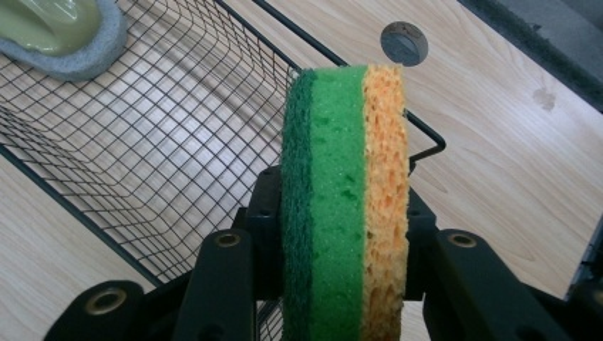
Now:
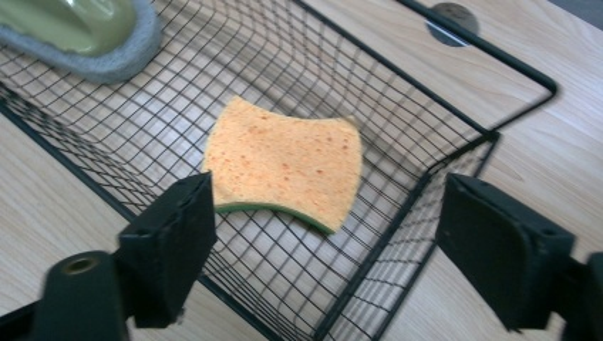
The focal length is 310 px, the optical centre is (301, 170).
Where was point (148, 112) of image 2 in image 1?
[112, 113]
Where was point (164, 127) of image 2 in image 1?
[127, 128]
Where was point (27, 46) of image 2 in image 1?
out of view
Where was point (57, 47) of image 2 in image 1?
[19, 44]
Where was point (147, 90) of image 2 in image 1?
[111, 90]
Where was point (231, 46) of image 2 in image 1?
[195, 51]
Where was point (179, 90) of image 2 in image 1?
[143, 92]
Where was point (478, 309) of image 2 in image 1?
hidden
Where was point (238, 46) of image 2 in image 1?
[202, 51]
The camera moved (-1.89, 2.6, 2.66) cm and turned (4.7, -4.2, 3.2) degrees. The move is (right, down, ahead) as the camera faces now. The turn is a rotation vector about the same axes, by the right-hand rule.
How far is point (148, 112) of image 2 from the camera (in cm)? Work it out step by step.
In image 1: (112, 113)
Lens distortion: small
Corrected for the turn = (112, 113) rotated by (-4.7, 4.2, -3.2) degrees = (142, 150)
Shift in y = 150 − 112 = 38 px
Pixels from centre = 150 − 170 = -20 px
Depth = (focal length × move down − pixels from centre × move ahead) ÷ shift = (310 × 2.6 − (-20) × 2.66) ÷ 38 = (806 − (-53.2)) ÷ 38 = 859.2 ÷ 38 = 22.6 cm
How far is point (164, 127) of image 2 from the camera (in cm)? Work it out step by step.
In image 1: (127, 128)
Lens distortion: small
Corrected for the turn = (127, 128) rotated by (-4.7, 4.2, -3.2) degrees = (155, 163)
Shift in y = 163 − 127 = 36 px
Pixels from centre = 163 − 170 = -7 px
Depth = (focal length × move down − pixels from centre × move ahead) ÷ shift = (310 × 2.6 − (-7) × 2.66) ÷ 36 = (806 − (-18.62)) ÷ 36 = 824.62 ÷ 36 = 22.9 cm
